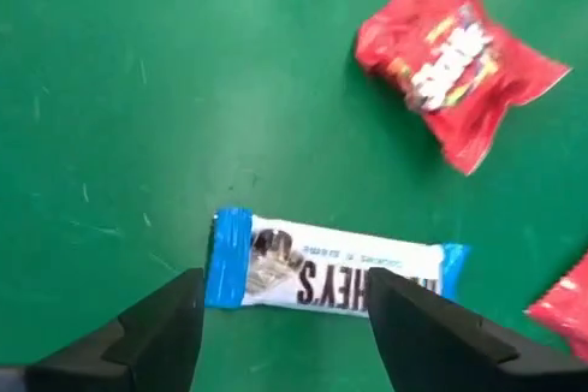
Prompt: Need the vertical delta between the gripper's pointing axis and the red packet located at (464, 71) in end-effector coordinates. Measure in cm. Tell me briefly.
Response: Target offset 5.8 cm up.

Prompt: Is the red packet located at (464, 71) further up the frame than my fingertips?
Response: Yes.

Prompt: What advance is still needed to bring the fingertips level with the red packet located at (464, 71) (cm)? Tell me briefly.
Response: About 6.4 cm along the axis.

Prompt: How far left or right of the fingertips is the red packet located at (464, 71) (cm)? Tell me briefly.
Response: Estimate: 7.1 cm right.

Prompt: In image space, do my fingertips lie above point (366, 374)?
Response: Yes.

